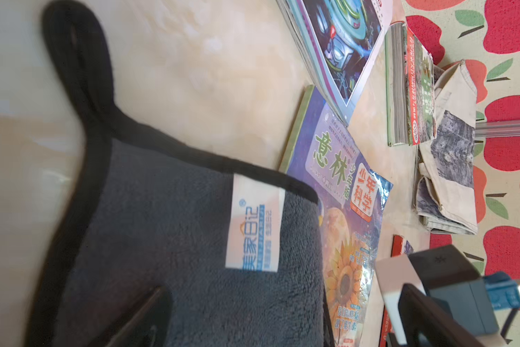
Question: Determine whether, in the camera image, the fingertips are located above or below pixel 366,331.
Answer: above

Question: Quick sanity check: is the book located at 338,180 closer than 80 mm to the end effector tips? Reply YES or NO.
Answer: NO

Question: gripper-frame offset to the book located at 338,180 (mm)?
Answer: right 52; down 33; forward 137

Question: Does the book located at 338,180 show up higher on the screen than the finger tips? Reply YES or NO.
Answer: YES

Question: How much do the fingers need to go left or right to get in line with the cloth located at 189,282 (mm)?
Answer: left 43

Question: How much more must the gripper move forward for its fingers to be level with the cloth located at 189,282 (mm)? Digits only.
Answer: 10

